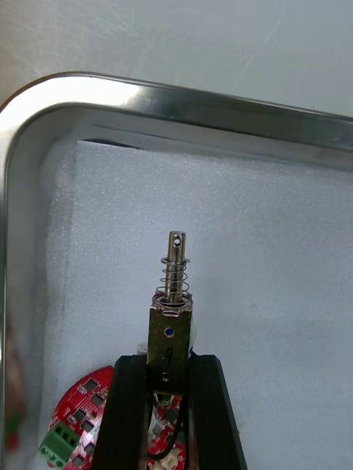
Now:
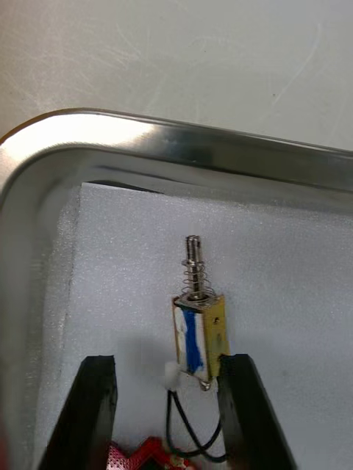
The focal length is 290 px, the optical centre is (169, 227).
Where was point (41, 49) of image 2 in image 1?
[38, 21]
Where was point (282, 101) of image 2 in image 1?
[251, 67]
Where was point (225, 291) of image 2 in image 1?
[203, 237]
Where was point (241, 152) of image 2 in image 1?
[208, 106]
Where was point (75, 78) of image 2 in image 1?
[69, 47]
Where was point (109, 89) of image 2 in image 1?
[99, 57]
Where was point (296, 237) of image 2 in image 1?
[264, 188]
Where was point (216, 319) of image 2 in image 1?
moved
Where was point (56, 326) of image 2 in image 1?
[58, 268]
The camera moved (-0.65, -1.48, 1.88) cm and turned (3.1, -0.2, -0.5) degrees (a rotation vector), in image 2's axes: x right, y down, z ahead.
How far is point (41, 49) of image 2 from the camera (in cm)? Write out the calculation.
Match in image 1: (38, 21)
Lens distortion: too large to triangulate
Depth ≈ 10.9 cm
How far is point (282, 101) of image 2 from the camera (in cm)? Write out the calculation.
Match in image 1: (251, 67)
Lens distortion: small
Without the rotation = (251, 67) rotated by (-3.1, 0.2, 0.5) degrees = (251, 87)
Parallax in x = 251 - 282 = -31 px
Pixels from centre = 251 - 169 = 82 px
Depth = (focal length · move right - pixels from centre · move ahead) / parallax = (290 · (-0.65) - 82 · 1.88) / (-31) = (-188.5 - 154.16) / (-31) = -342.66 / (-31) = 11.1 cm
